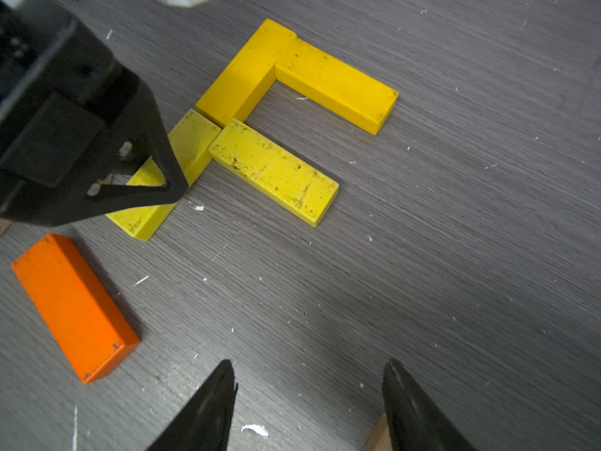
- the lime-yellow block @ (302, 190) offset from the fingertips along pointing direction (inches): 3.7
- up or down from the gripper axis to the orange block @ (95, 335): down
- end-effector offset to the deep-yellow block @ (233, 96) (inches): 2.5 to the left, then 3.4 up, then 5.6 forward
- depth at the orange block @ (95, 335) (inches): 5.7
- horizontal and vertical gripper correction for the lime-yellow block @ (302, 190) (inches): 0.4 to the left, then 1.4 up
